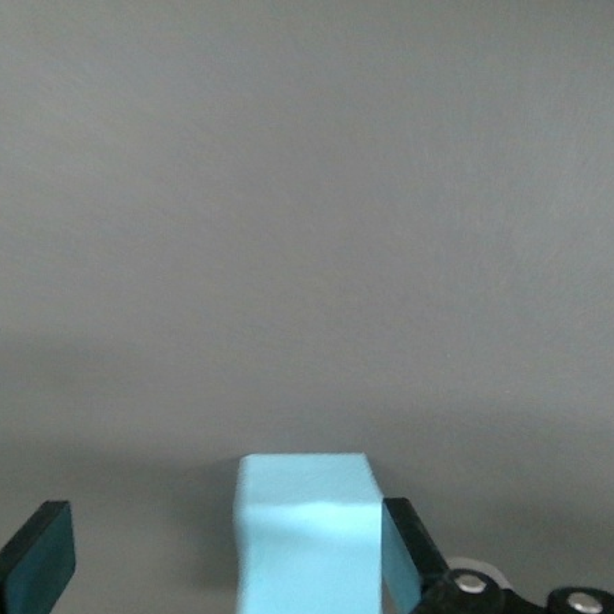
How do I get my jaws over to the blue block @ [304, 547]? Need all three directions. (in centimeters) right 3cm, down 3cm and forward 5cm
